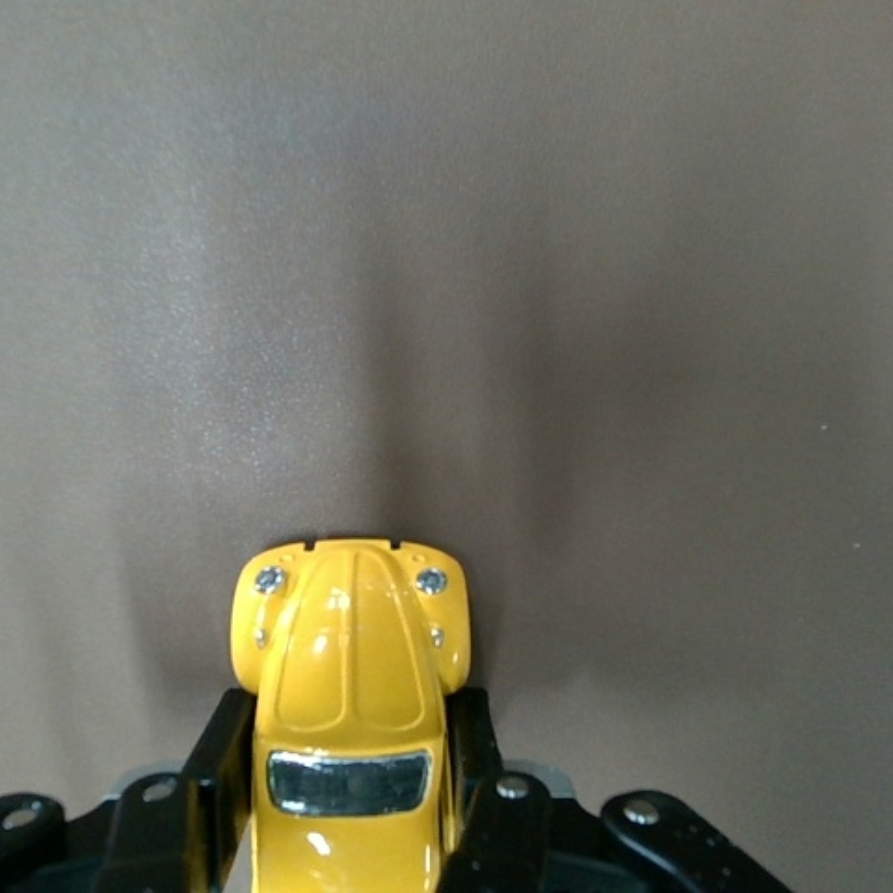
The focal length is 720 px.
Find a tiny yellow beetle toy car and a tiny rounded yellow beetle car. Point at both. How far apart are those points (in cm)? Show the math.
Tiny yellow beetle toy car: at (352, 748), depth ~ 12.5 cm
Tiny rounded yellow beetle car: at (348, 627), depth ~ 13.0 cm
Gap across the image ~ 2.0 cm
Depth gap = 13.0 - 12.5 = 0.5 cm
Distance = sqrt(gap across the image**2 + depth gap**2) = sqrt(2.0**2 + 0.5**2) = 2.1 cm
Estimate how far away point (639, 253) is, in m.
0.14
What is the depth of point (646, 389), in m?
0.15
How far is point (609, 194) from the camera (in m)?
0.14
